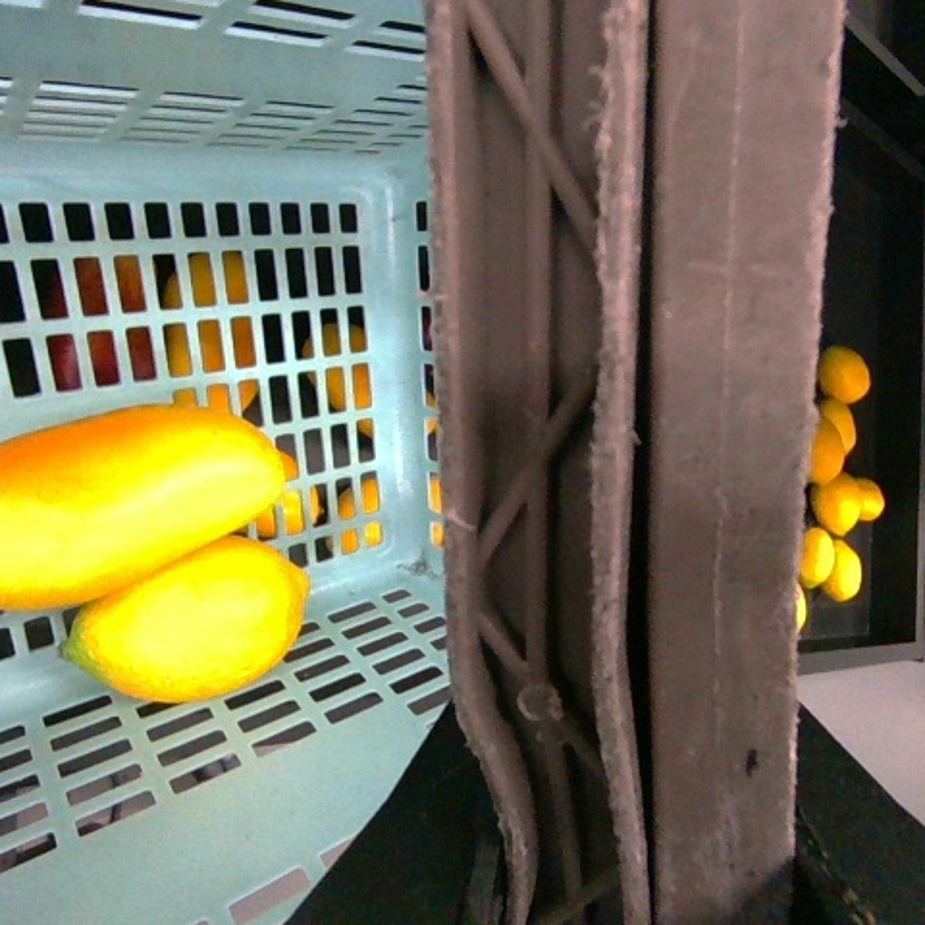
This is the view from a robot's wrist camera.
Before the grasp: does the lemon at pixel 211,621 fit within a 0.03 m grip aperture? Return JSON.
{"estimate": false}
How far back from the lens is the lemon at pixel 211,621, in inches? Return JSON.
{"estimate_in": 10.8}
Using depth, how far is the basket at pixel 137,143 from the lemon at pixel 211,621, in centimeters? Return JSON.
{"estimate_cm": 17.3}
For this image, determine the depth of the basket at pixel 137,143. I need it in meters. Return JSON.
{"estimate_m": 0.272}
